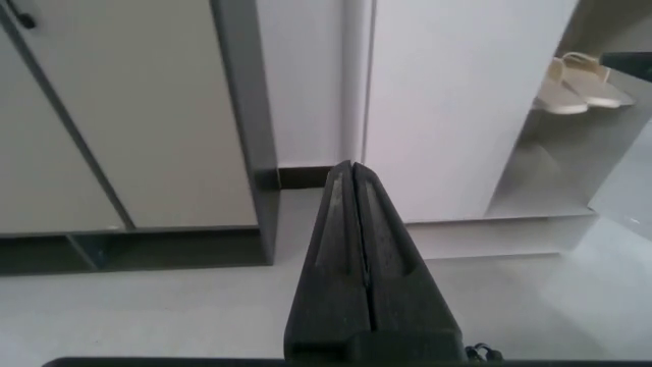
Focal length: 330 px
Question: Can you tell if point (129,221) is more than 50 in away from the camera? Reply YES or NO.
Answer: NO

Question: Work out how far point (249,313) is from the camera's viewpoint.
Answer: 25.2 in

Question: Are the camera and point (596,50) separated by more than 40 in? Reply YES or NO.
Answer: NO

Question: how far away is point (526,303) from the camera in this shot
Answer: 25.5 in

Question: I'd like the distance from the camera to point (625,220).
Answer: 23.4 in

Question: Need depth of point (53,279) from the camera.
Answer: 27.5 in

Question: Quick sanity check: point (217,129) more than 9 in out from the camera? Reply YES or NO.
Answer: YES

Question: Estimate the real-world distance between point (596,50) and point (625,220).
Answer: 12.8 in

